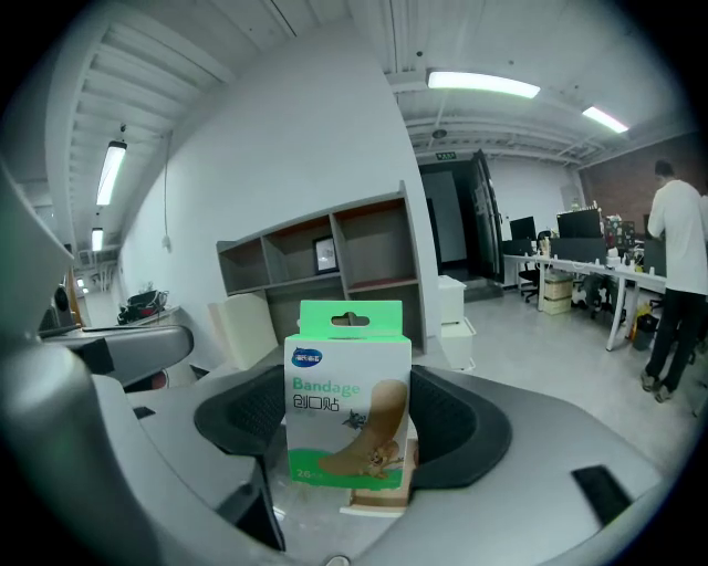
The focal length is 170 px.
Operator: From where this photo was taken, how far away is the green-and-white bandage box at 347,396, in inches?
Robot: approx. 3.0 inches
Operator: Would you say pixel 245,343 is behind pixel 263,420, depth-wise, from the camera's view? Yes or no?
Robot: yes
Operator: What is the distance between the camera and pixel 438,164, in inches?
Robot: approx. 92.0 inches
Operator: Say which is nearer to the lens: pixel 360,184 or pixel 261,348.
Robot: pixel 360,184
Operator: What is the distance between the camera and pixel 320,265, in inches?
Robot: approx. 25.3 inches
